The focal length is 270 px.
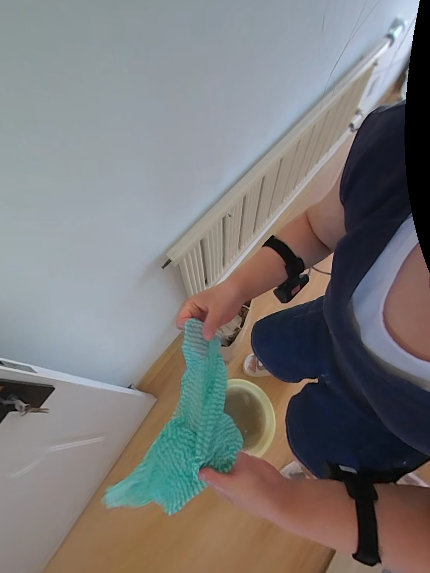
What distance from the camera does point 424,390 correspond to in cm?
23.4

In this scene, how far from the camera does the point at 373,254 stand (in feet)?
0.848

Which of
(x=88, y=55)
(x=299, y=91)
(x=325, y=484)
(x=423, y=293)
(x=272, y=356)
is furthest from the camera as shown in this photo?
(x=299, y=91)

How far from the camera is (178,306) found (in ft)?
3.970

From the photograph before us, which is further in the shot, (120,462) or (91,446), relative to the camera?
(120,462)

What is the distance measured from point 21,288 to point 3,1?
24.02 inches

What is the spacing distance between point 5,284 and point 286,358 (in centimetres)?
71.5

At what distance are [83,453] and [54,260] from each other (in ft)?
2.095

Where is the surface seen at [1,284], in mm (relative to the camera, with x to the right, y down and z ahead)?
(-506, -6, 637)

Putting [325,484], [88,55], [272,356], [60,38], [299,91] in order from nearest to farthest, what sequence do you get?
[60,38]
[88,55]
[325,484]
[272,356]
[299,91]

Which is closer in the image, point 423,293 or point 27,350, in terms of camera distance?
point 423,293

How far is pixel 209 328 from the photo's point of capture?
0.391m

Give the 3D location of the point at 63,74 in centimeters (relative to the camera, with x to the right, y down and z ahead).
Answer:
(-17.2, -24.2, 30.7)

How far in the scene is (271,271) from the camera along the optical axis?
46.5 cm

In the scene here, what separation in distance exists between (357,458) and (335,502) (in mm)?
283

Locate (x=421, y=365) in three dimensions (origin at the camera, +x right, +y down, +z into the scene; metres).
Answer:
(0.177, 0.068, 0.232)

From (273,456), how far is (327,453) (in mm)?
663

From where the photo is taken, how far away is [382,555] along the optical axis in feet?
1.010

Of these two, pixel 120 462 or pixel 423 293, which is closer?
pixel 423 293

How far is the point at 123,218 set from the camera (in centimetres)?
68.6

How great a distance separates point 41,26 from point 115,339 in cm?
98.1

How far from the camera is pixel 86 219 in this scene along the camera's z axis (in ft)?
2.068

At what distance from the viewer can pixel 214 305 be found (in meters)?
0.409
